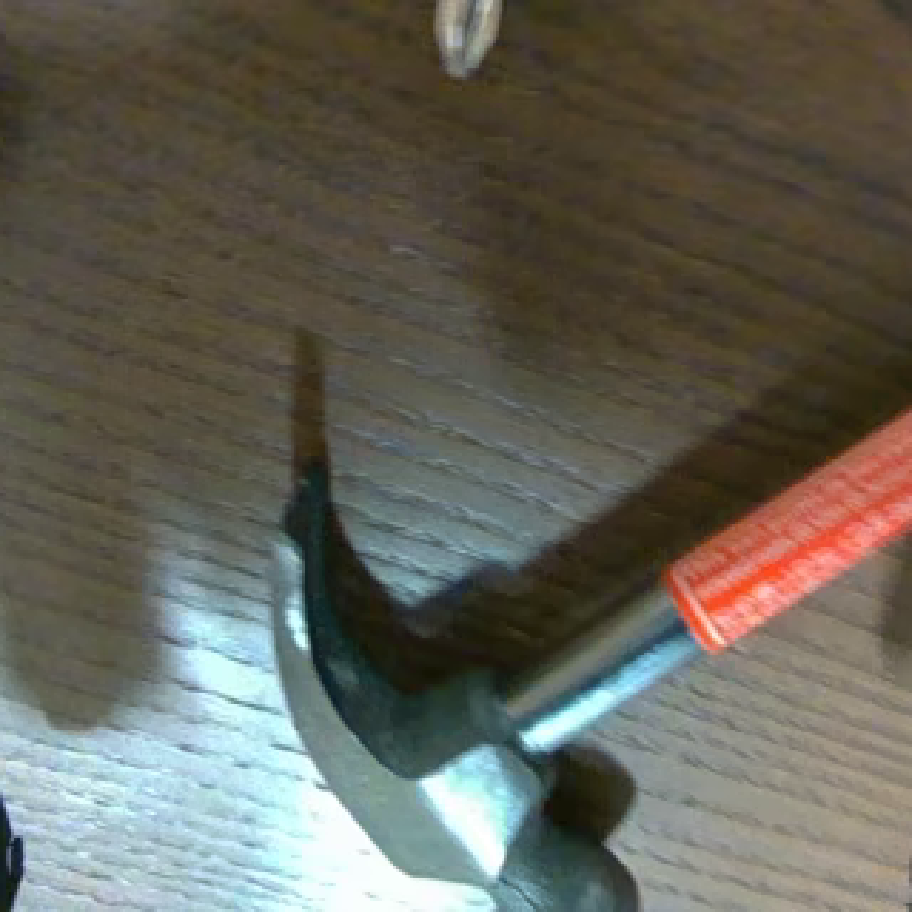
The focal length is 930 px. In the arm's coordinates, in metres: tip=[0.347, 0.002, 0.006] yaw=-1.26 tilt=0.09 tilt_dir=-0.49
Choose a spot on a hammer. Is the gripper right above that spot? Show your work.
Hammer: pixel (434, 756)
Going straight down, the gripper lands at: (458, 823)
Error right in the picture ≈ -0.003 m
Error up in the picture ≈ 0.008 m
Picture right, in the arm's axes = (cos(yaw), sin(yaw)) = (cos(-1.26), sin(-1.26)) = (0.306, -0.952)
Picture up, in the arm's axes = (-sin(yaw), cos(yaw)) = (0.952, 0.306)
Move = error right · picture right + error up · picture up = -0.003 · (0.306, -0.952) + 0.008 · (0.952, 0.306) = (0.007, 0.005) m
Goal = tip + move = (0.347, 0.002) + (0.007, 0.005) = (0.354, 0.007) m
Length of the move = √(0.007² + 0.005²) = 0.009 m
Lined up (within 0.02 m)? 0.009 < 0.02, so yes
